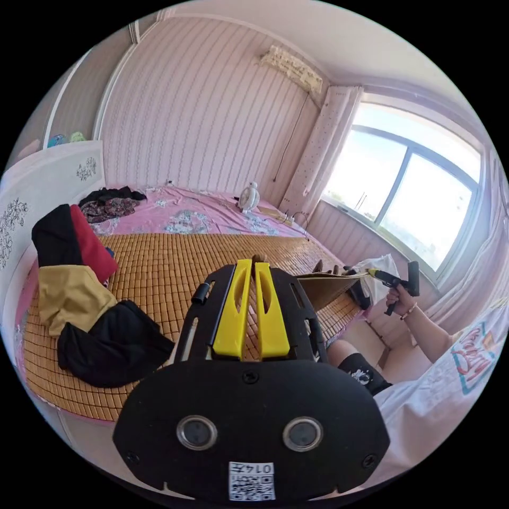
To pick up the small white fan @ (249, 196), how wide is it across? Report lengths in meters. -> 0.25
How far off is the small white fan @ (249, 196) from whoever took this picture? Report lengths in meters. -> 1.37
